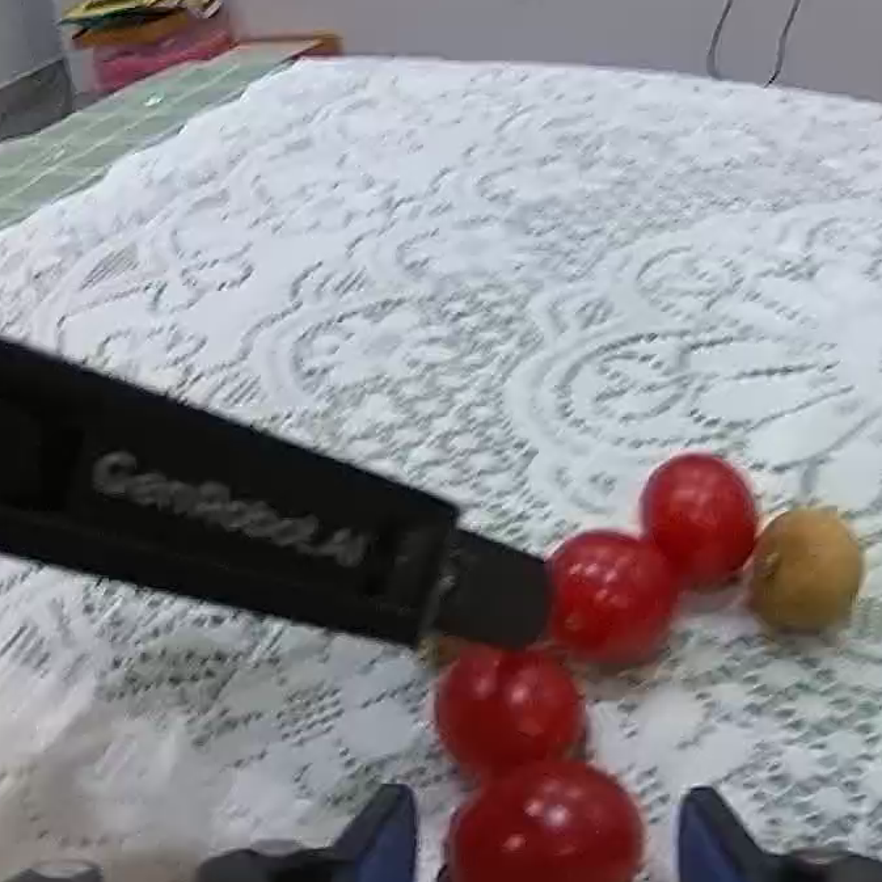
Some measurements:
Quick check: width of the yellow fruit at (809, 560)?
1.0 inches
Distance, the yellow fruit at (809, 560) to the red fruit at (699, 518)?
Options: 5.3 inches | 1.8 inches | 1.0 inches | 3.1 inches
1.0 inches
